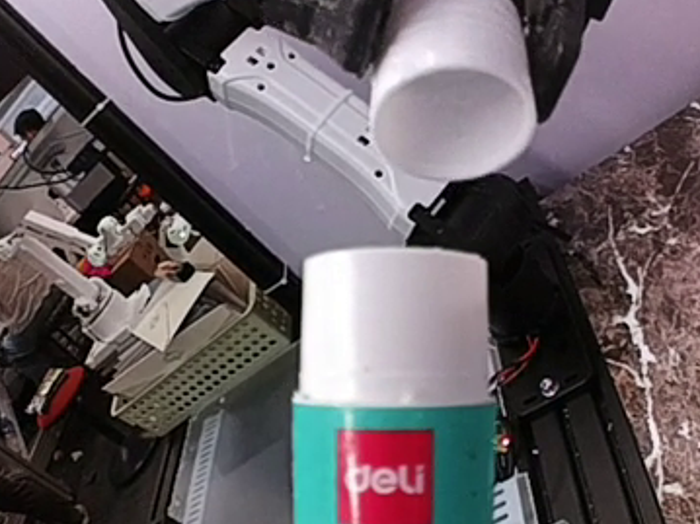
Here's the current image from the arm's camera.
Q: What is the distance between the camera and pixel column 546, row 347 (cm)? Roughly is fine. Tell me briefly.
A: It's about 50 cm away.
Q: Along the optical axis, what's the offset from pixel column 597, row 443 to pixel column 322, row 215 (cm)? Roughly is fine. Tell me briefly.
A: Around 33 cm, I think.
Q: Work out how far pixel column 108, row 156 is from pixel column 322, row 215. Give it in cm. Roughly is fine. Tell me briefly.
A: Estimated: 29 cm.
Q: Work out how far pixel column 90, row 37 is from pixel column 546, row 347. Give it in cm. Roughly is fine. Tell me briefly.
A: I'd say 52 cm.
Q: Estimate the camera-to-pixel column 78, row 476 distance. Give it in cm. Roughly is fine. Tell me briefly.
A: I'd estimate 322 cm.
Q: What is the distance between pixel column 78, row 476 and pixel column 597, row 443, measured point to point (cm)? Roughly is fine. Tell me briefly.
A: My estimate is 339 cm.
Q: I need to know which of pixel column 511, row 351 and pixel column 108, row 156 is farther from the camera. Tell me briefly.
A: I think pixel column 108, row 156.
